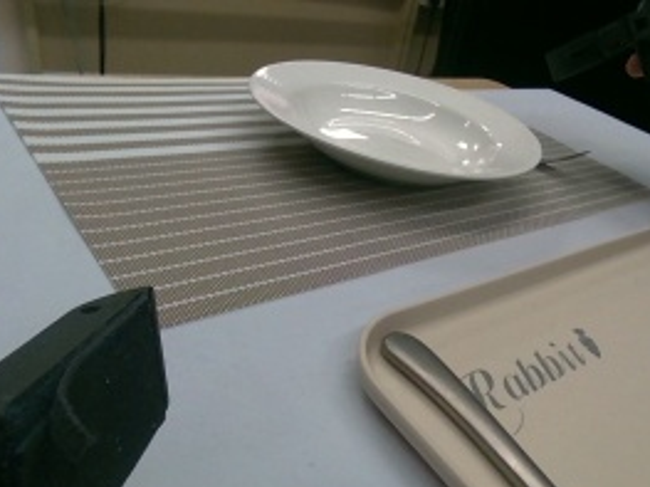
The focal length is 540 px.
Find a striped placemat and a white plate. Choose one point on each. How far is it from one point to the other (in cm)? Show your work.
Striped placemat: at (223, 216), depth ≈ 28.6 cm
White plate: at (404, 129), depth ≈ 44.1 cm
Gap in the image plane ≈ 14.2 cm
Depth gap = 44.1 - 28.6 = 15.5 cm
Total distance = √(gap in the image plane² + depth gap²) = √(14.2² + 15.5²) = 21.0 cm
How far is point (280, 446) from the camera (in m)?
0.179
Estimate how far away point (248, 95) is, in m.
0.453
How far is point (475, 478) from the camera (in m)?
0.180
